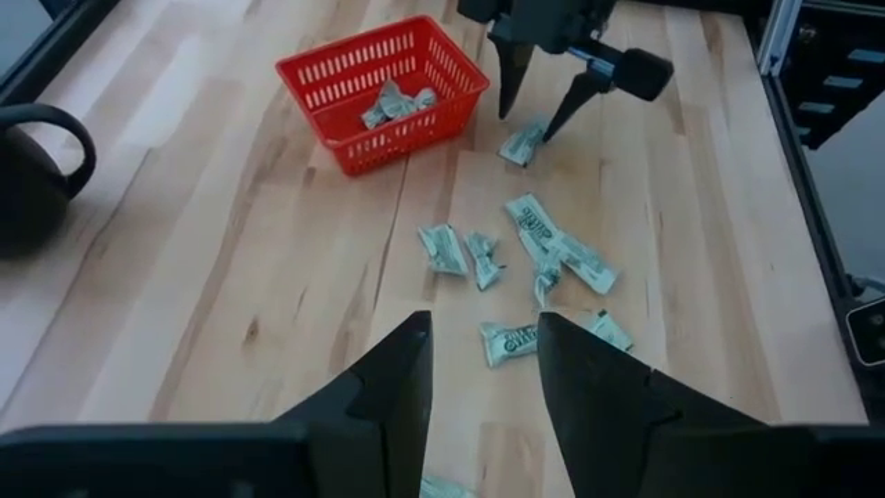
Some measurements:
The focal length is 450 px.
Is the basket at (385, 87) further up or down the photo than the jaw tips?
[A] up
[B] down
[A]
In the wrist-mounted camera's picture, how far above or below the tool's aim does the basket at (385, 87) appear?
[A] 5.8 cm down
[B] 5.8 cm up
[B]
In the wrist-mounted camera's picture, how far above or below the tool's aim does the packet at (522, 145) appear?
0.7 cm up
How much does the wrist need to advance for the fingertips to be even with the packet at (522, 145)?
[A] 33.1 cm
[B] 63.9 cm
[A]
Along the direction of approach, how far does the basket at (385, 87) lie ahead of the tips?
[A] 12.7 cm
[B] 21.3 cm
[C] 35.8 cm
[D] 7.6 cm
[C]
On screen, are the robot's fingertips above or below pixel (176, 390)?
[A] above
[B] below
[A]
